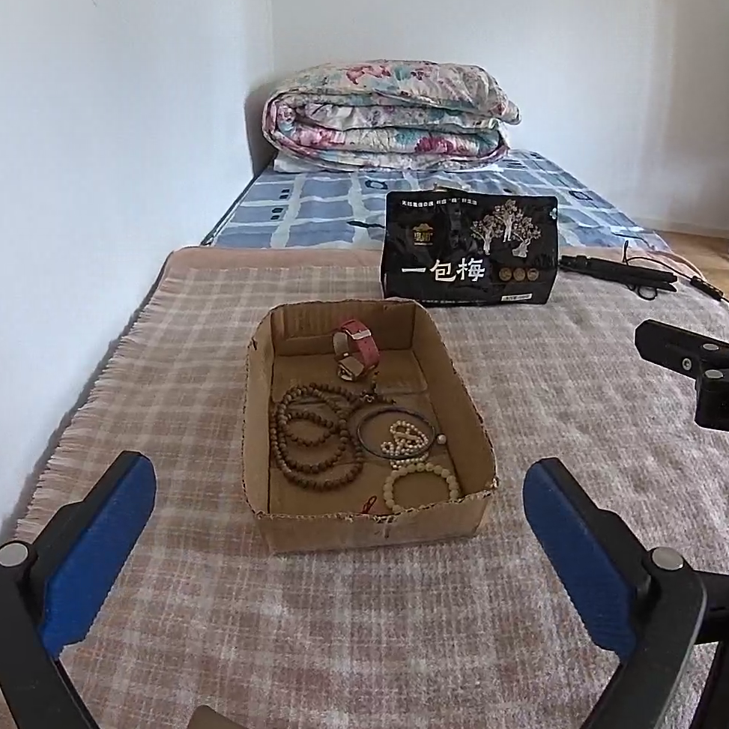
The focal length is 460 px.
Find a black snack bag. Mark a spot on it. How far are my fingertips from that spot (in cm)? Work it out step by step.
Where the fingertips would meet: pixel (334, 449), depth ≈ 13.1 cm
Black snack bag: pixel (455, 246), depth ≈ 56.6 cm
Forward = object depth − fingertip depth = 56.6 − 13.1 = 43.5 cm
Right of the fingertips ≈ 15.2 cm
Down from the fingertips ≈ -13.8 cm
Distance = √(forward² + right² + down²) = √(43.5² + 15.2² + (-13.8)²) = 48.1 cm
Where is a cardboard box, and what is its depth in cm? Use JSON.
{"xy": [293, 341], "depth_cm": 50.1}
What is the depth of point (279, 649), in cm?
24.6
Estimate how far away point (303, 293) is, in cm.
63.4
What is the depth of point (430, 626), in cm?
25.7
